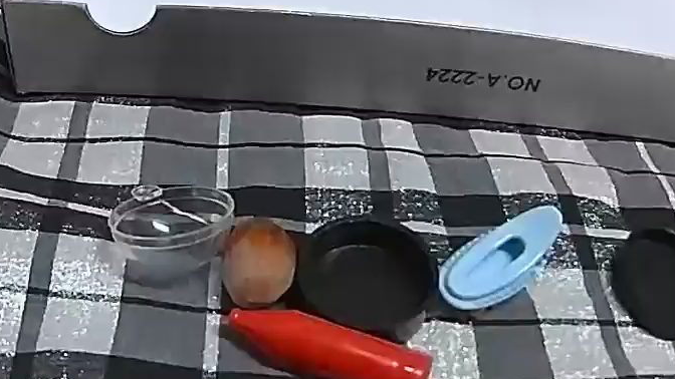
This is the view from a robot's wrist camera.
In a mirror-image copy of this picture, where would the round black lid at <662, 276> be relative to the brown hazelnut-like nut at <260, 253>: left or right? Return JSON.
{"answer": "left"}

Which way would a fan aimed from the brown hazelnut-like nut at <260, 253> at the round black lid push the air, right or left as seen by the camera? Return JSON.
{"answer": "right"}

